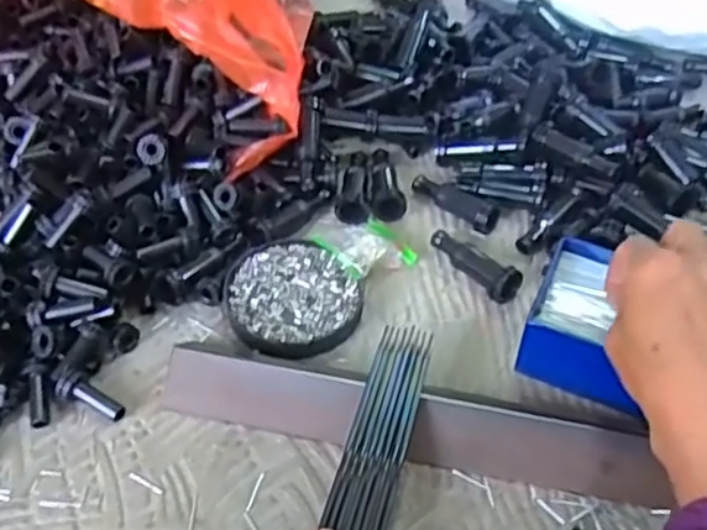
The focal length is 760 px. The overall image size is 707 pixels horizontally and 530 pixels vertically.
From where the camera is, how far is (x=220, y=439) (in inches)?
16.15

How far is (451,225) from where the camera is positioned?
539 mm

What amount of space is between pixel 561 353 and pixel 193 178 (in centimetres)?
26.3

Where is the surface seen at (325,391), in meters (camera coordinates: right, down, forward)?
(-0.015, 0.069, 0.419)

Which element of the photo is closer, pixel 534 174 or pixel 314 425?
pixel 314 425

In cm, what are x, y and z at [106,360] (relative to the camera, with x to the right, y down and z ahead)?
(-14.4, 5.5, 44.4)

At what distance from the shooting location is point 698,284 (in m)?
0.337

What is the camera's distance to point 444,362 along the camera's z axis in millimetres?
452

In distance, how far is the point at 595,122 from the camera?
0.557 meters

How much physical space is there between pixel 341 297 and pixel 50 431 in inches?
7.22

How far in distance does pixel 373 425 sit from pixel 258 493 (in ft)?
0.224

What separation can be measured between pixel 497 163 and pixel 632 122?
12.0cm

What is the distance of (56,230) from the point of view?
47.1cm

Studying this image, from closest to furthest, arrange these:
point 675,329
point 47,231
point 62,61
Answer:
point 675,329
point 47,231
point 62,61

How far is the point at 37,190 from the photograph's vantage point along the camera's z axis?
472 millimetres

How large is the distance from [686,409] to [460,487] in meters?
0.130

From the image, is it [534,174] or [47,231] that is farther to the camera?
[534,174]

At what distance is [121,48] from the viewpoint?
523 millimetres

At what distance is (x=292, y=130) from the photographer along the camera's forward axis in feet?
1.688

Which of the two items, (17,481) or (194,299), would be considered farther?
(194,299)

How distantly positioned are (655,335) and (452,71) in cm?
33.0

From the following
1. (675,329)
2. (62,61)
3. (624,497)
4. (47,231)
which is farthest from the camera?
(62,61)

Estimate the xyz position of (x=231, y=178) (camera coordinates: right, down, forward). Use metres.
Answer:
(-0.083, -0.059, 0.520)
